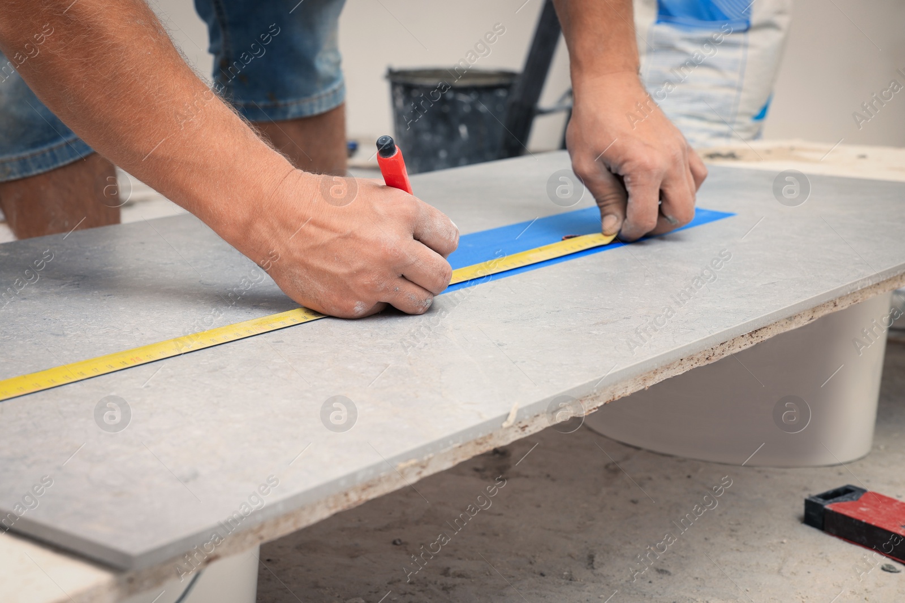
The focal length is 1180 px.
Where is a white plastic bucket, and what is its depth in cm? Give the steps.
Location: (769, 397)
Edge pixels: (598, 432), (880, 367)
Span in pixels = sqrt((880 - 598)^2 + (432 - 367)^2) = 289 px
Physical span: about 27.4 cm
Depth = focal length * physical span / span in pixels = 1180 * 27.4 / 289 = 111.9 cm
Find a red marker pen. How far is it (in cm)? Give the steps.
Location: (393, 164)
Edge pixels: (381, 137), (409, 194)
Span in pixels = sqrt((409 - 381)^2 + (194 - 137)^2) = 64 px
Physical span: about 4.3 cm
Depth = focal length * physical span / span in pixels = 1180 * 4.3 / 64 = 79.3 cm
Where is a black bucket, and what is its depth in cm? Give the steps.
Location: (449, 115)
Edge pixels: (395, 126), (505, 104)
Span in pixels = sqrt((505 - 395)^2 + (126 - 104)^2) = 112 px
Physical span: about 21.7 cm
Depth = focal length * physical span / span in pixels = 1180 * 21.7 / 112 = 228.6 cm
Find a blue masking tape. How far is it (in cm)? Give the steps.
Location: (542, 237)
Edge pixels: (450, 256), (732, 215)
Span in pixels = sqrt((732 - 450)^2 + (256 - 215)^2) = 285 px
Physical span: about 24.1 cm
Depth = focal length * physical span / span in pixels = 1180 * 24.1 / 285 = 99.8 cm
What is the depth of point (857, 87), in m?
1.938
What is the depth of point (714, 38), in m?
1.562
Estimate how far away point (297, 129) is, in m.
1.288
